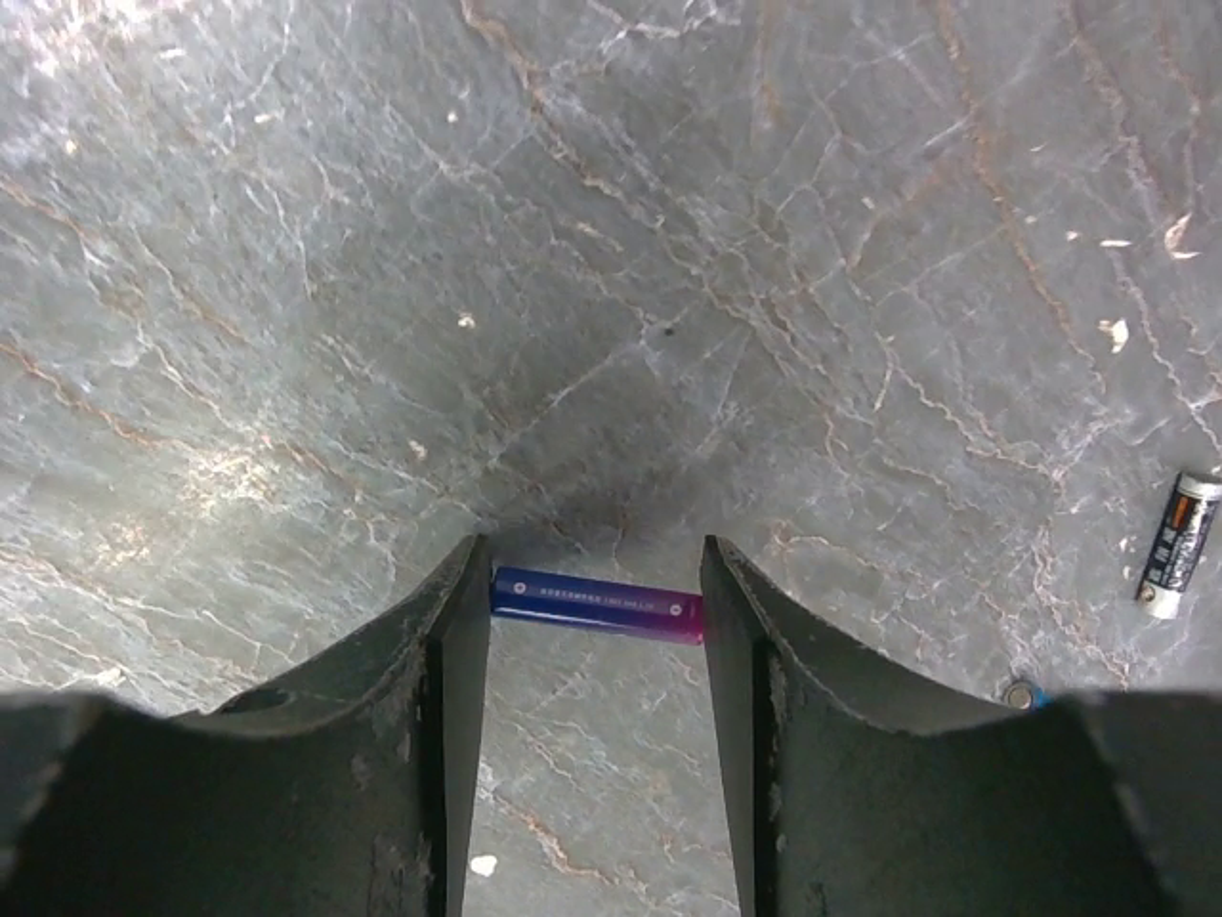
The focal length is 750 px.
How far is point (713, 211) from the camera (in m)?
0.140
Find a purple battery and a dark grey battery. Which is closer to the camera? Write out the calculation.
Purple battery: pixel (524, 593), depth ≈ 14.5 cm
Dark grey battery: pixel (1190, 511), depth ≈ 19.9 cm
Comparison: 14.5 < 19.9
Closer: purple battery
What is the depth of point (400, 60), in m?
0.117
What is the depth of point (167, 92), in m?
0.111
